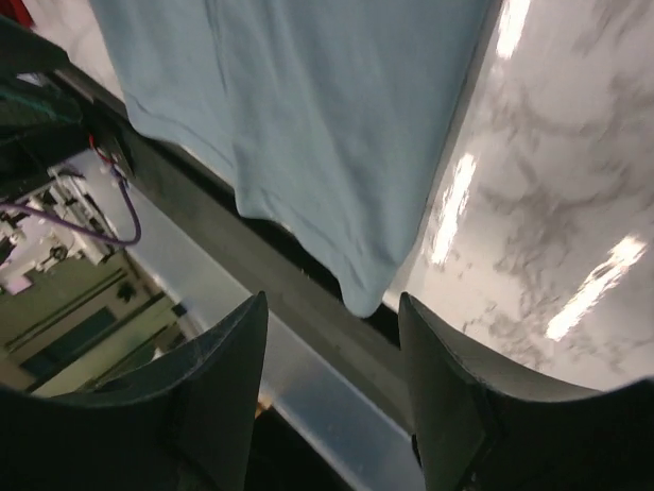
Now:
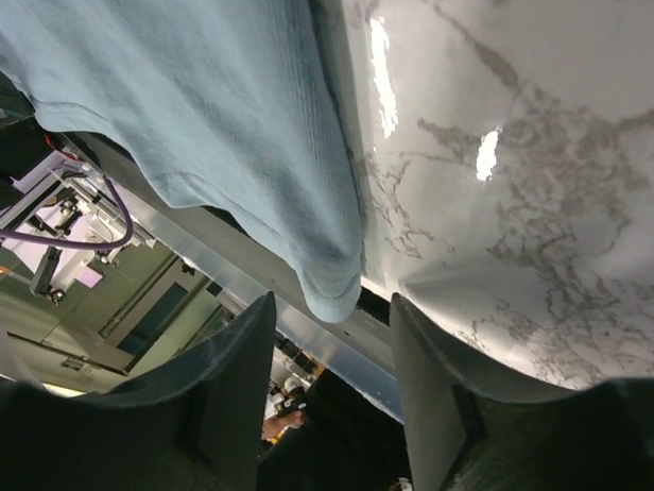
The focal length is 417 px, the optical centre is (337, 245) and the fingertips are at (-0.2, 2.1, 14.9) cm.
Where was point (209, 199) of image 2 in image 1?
[275, 213]
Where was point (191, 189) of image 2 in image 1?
[264, 203]
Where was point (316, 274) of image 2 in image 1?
[366, 272]
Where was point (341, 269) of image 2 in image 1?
[387, 271]
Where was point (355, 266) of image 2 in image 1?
[395, 273]
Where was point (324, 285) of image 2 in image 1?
[369, 282]
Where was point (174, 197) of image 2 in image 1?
[247, 207]
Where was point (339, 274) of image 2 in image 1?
[384, 275]
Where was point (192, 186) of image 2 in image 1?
[266, 201]
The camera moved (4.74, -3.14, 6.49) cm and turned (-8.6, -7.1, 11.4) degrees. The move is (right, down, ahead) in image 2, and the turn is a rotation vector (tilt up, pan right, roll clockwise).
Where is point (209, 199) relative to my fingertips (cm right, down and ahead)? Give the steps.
Same point in image 1: (275, 213)
Lens distortion: small
Without the rotation = (275, 213) rotated by (8.6, 7.1, -11.4) degrees = (315, 158)
Disparity in x = 315 - 209 = 106 px
Pixels from centre = 315 - 337 = -22 px
Depth = (focal length * move right - pixels from centre * move ahead) / disparity = (417 * 4.74 - (-22) * 6.49) / 106 = (1976.58 - (-142.78)) / 106 = 2119.36 / 106 = 20.0 cm
Right of the camera = (x - centre x) * depth / focal length = (209 - 337) * 20.0 / 417 = -6.1 cm
Down from the camera = (y - centre y) * depth / focal length = (199 - 245) * 20.0 / 417 = -2.2 cm
Offset = (right, down, depth) - fingertips = (-6.1, -2.2, 20.0) - (-0.2, 2.1, 14.9) = (-5.9, -4.3, 5.1) cm
Would the fingertips close on that exact spot? no
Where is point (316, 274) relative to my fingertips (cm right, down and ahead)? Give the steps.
Same point in image 1: (366, 272)
Lens distortion: small
Without the rotation = (366, 272) rotated by (8.6, 7.1, -11.4) degrees = (417, 198)
Disparity in x = 417 - 316 = 101 px
Pixels from centre = 417 - 337 = 80 px
Depth = (focal length * move right - pixels from centre * move ahead) / disparity = (417 * 4.74 - 80 * 6.49) / 101 = (1976.58 - 519.2) / 101 = 1457.38 / 101 = 14.4 cm
Right of the camera = (x - centre x) * depth / focal length = (316 - 337) * 14.4 / 417 = -0.7 cm
Down from the camera = (y - centre y) * depth / focal length = (274 - 245) * 14.4 / 417 = 1.0 cm
Offset = (right, down, depth) - fingertips = (-0.7, 1.0, 14.4) - (-0.2, 2.1, 14.9) = (-0.5, -1.1, -0.5) cm
Would the fingertips close on that exact spot? maybe
